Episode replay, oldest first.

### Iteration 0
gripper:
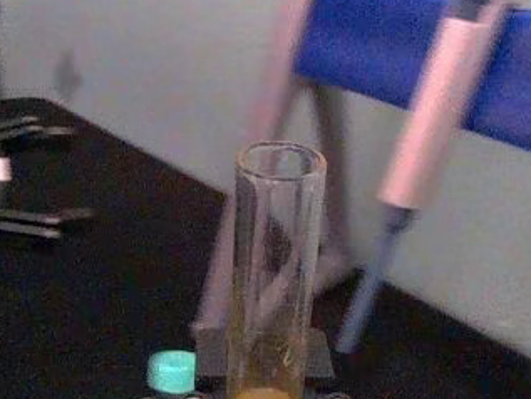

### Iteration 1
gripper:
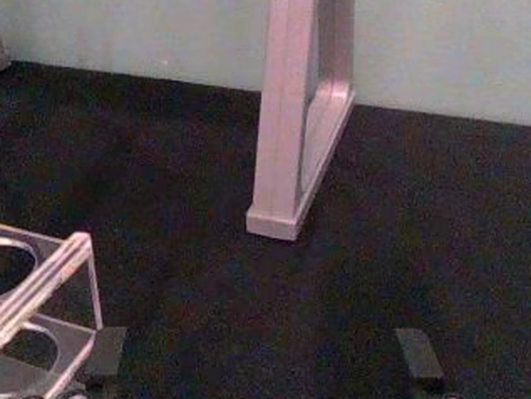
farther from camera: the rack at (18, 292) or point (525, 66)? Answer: Point (525, 66)
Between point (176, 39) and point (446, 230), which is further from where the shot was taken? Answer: Point (176, 39)
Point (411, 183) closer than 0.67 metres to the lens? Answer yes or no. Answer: Yes
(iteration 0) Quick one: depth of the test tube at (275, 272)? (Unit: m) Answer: About 0.125 metres
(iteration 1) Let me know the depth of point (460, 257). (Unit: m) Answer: About 0.323 metres
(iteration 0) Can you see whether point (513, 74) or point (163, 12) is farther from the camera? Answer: Point (163, 12)
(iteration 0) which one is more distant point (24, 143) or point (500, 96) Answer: Point (24, 143)
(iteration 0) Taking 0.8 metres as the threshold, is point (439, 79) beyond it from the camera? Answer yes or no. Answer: No
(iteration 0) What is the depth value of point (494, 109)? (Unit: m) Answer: About 0.345 metres
